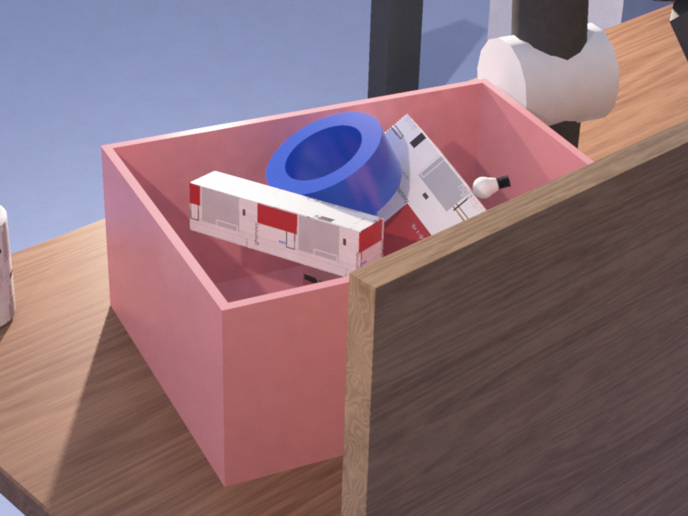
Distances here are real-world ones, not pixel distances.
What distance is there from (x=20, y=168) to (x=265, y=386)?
6.513 feet

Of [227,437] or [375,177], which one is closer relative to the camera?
[227,437]

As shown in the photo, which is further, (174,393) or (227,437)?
(174,393)

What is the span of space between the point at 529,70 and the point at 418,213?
23.4 cm

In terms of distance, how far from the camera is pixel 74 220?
2.94m

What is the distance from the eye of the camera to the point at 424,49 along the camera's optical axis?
368.2 centimetres

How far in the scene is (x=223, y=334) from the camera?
1.19m

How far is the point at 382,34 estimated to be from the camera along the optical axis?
10.439ft

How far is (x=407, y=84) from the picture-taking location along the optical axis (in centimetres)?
327.0

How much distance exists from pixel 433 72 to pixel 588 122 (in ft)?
5.62

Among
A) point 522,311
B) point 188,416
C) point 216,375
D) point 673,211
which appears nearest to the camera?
point 522,311

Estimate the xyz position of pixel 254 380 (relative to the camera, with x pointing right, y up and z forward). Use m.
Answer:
(-0.070, -0.097, 1.229)

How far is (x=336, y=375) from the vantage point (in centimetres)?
126.4

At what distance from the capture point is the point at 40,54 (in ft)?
11.81

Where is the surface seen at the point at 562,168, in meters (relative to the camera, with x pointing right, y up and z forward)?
(0.202, 0.083, 1.449)

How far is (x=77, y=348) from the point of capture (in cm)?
143.5

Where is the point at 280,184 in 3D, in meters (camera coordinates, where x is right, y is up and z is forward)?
(-0.056, 0.065, 1.392)

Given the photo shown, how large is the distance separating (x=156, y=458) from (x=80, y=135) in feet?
6.65

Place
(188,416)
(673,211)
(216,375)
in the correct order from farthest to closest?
1. (188,416)
2. (216,375)
3. (673,211)

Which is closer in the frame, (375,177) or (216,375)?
(216,375)

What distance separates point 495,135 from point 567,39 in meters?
0.12

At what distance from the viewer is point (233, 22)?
3.80 m

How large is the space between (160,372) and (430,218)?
27.5 centimetres
